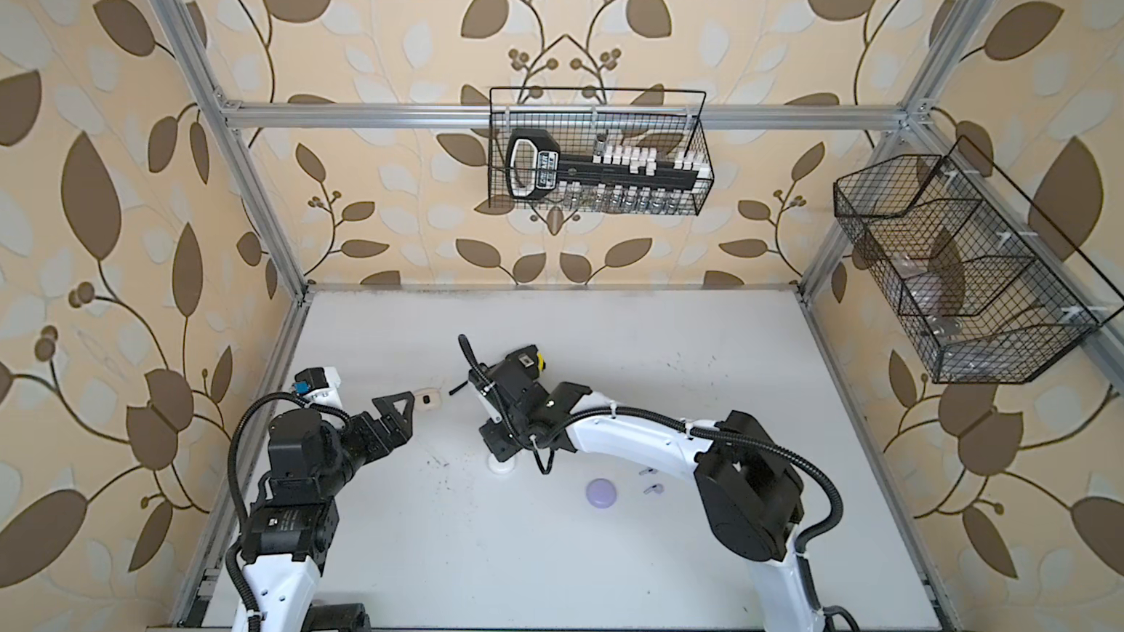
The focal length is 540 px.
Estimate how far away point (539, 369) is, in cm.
105.4
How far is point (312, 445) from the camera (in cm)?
58.4
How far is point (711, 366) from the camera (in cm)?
108.8
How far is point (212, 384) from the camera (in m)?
0.95
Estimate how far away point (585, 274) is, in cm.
123.6
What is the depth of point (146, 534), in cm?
77.9
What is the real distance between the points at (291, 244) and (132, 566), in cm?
68.0
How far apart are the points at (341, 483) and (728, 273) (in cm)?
97.3
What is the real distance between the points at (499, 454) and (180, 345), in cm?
54.5
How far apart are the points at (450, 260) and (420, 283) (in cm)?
9.7
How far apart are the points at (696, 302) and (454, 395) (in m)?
0.59
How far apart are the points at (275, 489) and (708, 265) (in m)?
0.99
